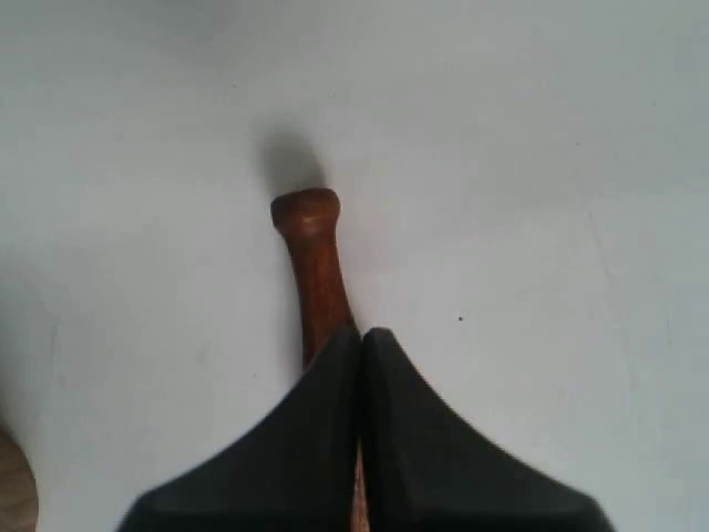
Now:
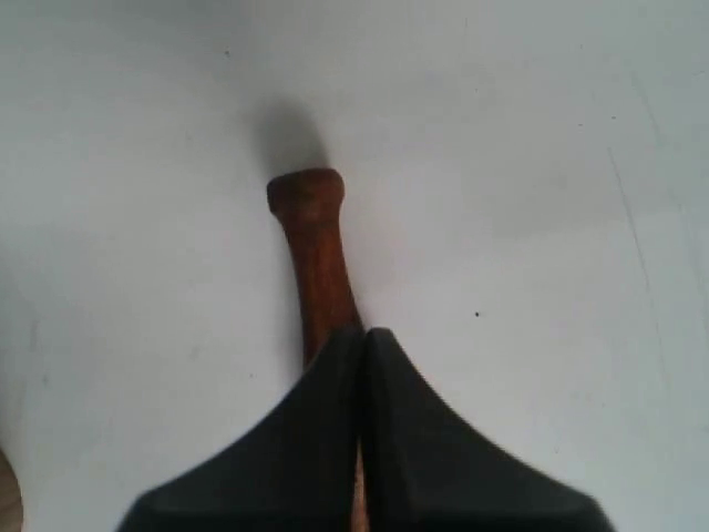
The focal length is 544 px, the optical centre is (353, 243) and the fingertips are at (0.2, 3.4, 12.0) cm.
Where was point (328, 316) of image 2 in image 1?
[326, 322]
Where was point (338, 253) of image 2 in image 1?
[335, 262]
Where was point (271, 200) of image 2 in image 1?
[275, 216]
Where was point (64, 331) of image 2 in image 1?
[80, 336]
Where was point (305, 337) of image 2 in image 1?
[304, 342]
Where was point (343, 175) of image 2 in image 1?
[339, 195]
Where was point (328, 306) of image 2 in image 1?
[326, 312]
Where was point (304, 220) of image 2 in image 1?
[304, 234]
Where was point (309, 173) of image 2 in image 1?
[309, 192]
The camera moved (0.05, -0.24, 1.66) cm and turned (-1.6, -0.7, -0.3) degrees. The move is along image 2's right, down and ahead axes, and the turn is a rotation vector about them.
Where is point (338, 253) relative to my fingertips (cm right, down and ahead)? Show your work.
In image 1: (335, 262)
Lens distortion: small
With the camera's turn undone = (335, 262) rotated by (1.6, 0.7, 0.3) degrees = (342, 247)
Shift in y = 247 - 253 = -6 px, too small to triangulate
Depth by eye ≈ 17.3 cm
Right of the camera = (x - centre x) · depth / focal length = (338 - 353) · 17.3 / 544 = -0.5 cm
Down from the camera = (y - centre y) · depth / focal length = (253 - 243) · 17.3 / 544 = 0.3 cm
From the fingertips = (right, down, depth) - fingertips = (-0.5, 0.3, 17.3) - (0.2, 3.4, 12.0) = (-0.7, -3.1, 5.3) cm
Would closing now pinch that exact spot? no
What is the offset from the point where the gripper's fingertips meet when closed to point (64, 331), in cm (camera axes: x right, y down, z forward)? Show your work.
In image 1: (80, 336)
Lens distortion: small
With the camera's turn undone = (80, 336) rotated by (1.6, 0.7, 0.3) degrees = (89, 319)
Shift in x = 89 - 64 = 25 px
Pixels from centre = 89 - 353 = -264 px
Depth = (focal length · move right - pixels from centre · move ahead) / shift = (544 · 0.05 - (-264) · 1.66) / 25 = (27.2 - (-438.24)) / 25 = 465.44 / 25 = 18.6 cm
Right of the camera = (x - centre x) · depth / focal length = (64 - 353) · 18.6 / 544 = -9.9 cm
Down from the camera = (y - centre y) · depth / focal length = (331 - 243) · 18.6 / 544 = 3.0 cm
From the fingertips = (right, down, depth) - fingertips = (-9.9, 3.0, 18.6) - (0.2, 3.4, 12.0) = (-10.1, -0.4, 6.6) cm
Would closing now pinch that exact spot? no
